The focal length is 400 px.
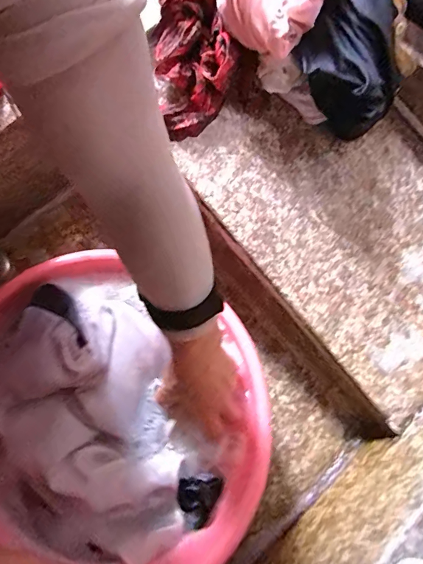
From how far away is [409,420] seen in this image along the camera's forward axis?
53.3 centimetres

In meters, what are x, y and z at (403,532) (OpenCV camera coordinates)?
(0.149, 0.194, 0.373)

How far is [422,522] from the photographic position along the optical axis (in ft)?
1.233

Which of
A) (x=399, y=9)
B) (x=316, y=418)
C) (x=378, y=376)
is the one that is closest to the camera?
(x=399, y=9)

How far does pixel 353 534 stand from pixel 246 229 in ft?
1.067

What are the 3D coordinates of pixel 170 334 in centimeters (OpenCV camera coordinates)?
(-3.5, 4.2, 34.1)

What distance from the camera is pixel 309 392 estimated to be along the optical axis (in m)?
0.601

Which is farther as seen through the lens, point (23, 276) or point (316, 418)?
point (316, 418)

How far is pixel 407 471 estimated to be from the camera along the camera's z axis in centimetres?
47.5

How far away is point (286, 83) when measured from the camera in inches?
18.34

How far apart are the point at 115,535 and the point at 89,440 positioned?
91 mm

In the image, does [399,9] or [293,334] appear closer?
[399,9]

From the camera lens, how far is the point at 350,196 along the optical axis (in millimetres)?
533

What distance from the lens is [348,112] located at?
0.444m

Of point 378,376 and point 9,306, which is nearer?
point 9,306

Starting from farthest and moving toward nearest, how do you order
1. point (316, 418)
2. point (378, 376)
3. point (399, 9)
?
point (316, 418), point (378, 376), point (399, 9)

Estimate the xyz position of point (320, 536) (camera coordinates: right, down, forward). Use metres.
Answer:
(0.112, 0.267, 0.493)

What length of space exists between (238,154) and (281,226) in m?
0.105

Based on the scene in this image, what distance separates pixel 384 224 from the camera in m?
0.541

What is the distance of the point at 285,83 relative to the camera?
465mm

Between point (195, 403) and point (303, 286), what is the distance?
0.190 metres

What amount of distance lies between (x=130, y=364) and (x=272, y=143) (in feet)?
1.066

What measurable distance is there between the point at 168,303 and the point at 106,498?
253 millimetres
